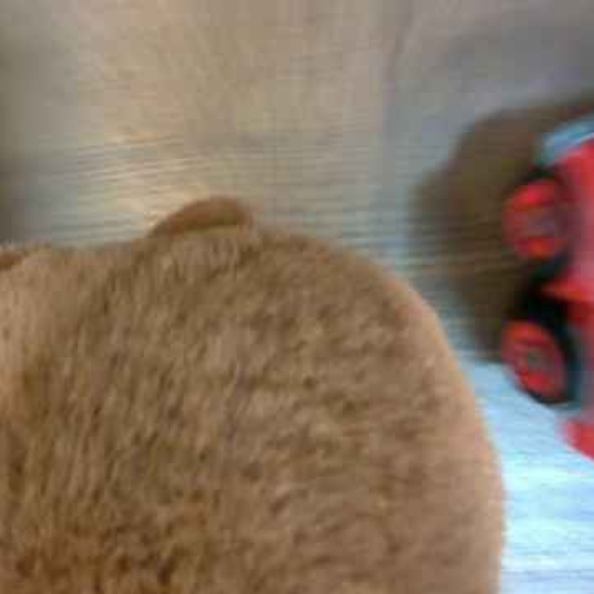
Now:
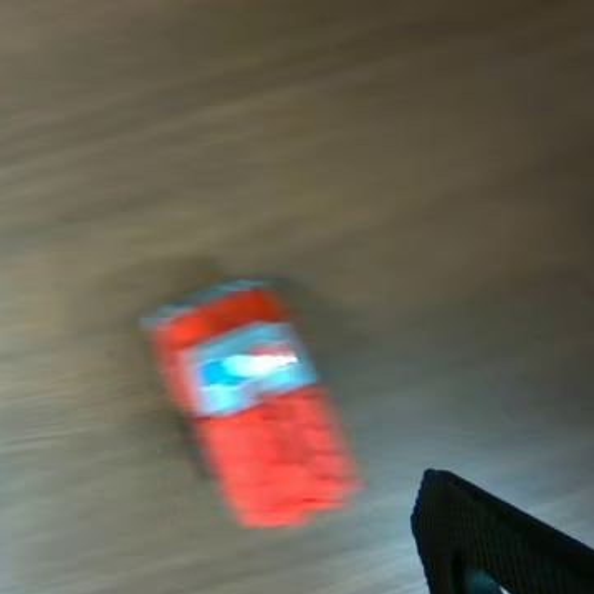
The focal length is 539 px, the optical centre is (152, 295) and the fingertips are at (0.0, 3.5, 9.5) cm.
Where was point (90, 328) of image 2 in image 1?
[418, 123]
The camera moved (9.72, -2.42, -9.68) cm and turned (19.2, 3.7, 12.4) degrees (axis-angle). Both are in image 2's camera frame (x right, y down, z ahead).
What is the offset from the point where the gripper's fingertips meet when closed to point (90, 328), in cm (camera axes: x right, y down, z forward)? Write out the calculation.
Same point in image 1: (418, 123)
Lens distortion: small
Corrected for the turn = (418, 123) rotated by (-19.2, -3.7, -12.4) degrees = (341, 266)
Shift in x = 341 − 90 = 251 px
Pixels from centre = 341 − 152 = 189 px
Depth = (focal length × move right − pixels from centre × move ahead) / shift = (539 × 9.72 − 189 × (-9.68)) / 251 = (5239.08 − (-1829.52)) / 251 = 7068.6 / 251 = 28.2 cm
Right of the camera = (x − centre x) × depth / focal length = (90 − 152) × 28.2 / 539 = -3.2 cm
Down from the camera = (y − centre y) × depth / focal length = (328 − 295) × 28.2 / 539 = 1.7 cm
Offset = (right, down, depth) − fingertips = (-3.2, 1.7, 28.2) − (0.0, 3.5, 9.5) = (-3.2, -1.8, 18.7) cm
Between the fingers? no
